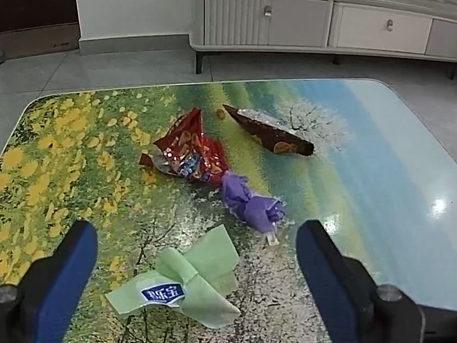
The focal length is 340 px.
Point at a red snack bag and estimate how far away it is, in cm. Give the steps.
Location: (185, 151)
Edge pixels: (167, 133), (215, 185)
Size in the image = √((215 - 167)² + (185 - 133)²) = 71 px
True size ≈ 7.3 cm
Distance from the camera = focal length × true size / size in the image = 340 × 7.3 / 71 = 35.0 cm
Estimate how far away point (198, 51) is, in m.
1.506
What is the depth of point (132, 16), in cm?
168.7
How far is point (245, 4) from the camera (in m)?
1.371
